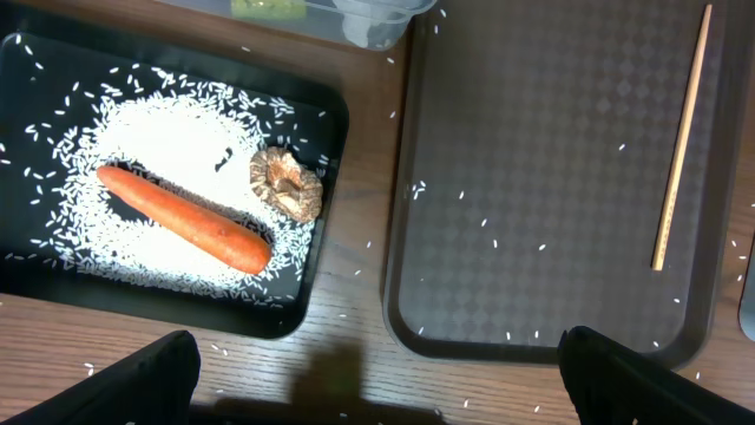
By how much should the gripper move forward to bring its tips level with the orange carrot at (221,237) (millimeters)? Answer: Around 168 mm.
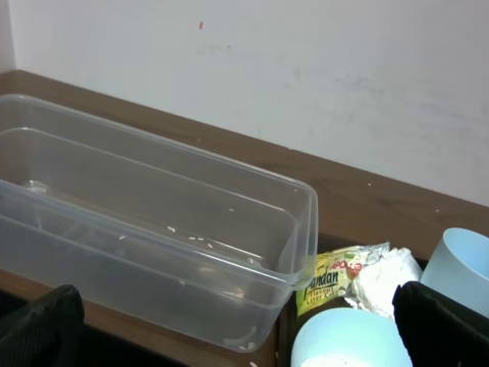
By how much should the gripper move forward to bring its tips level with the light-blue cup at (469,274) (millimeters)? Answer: Around 141 mm.
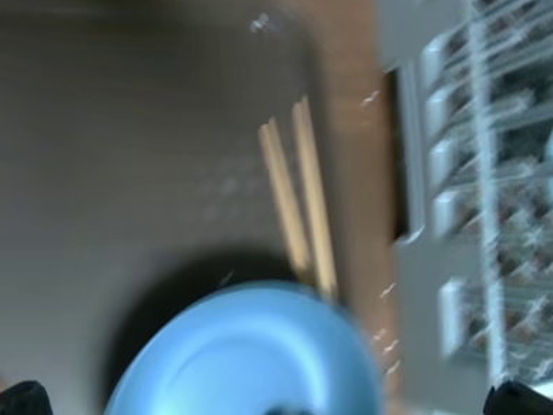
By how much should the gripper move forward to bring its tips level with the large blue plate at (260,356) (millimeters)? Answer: Around 211 mm.
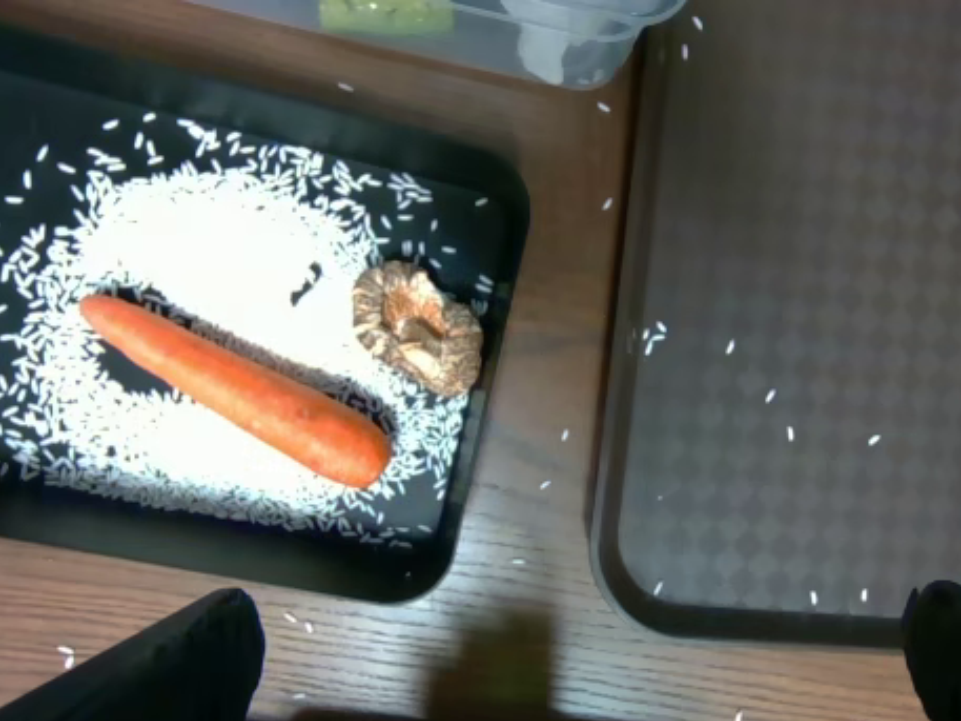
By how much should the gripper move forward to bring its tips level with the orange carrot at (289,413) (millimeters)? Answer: Around 170 mm.
